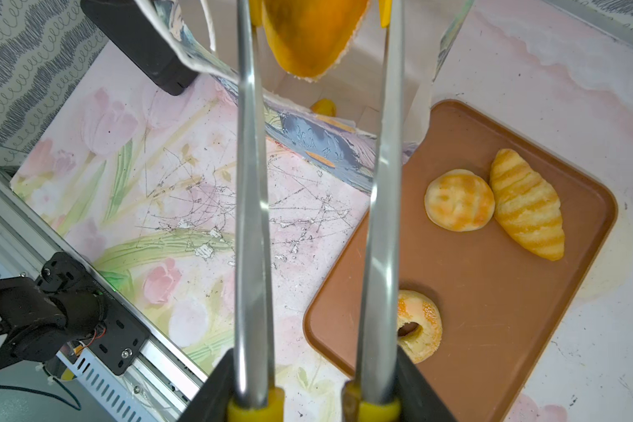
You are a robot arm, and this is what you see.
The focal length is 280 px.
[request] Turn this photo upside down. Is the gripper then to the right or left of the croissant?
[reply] Right
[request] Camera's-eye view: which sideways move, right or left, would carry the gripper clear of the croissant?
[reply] Left
